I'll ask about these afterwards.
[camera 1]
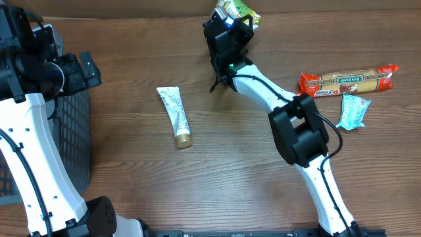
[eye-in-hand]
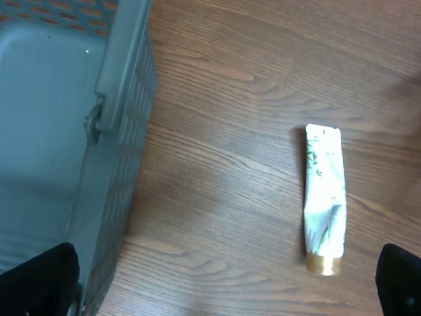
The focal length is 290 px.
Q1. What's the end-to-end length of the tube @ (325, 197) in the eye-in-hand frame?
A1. 8.3 inches

